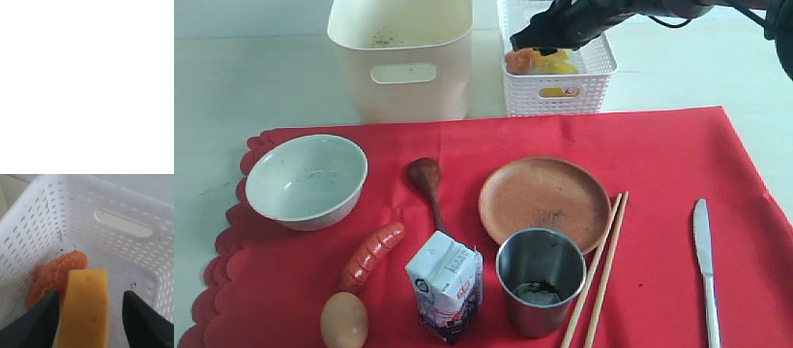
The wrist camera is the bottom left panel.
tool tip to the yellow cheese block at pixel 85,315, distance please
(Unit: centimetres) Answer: Around 0.9 cm, I'd say.
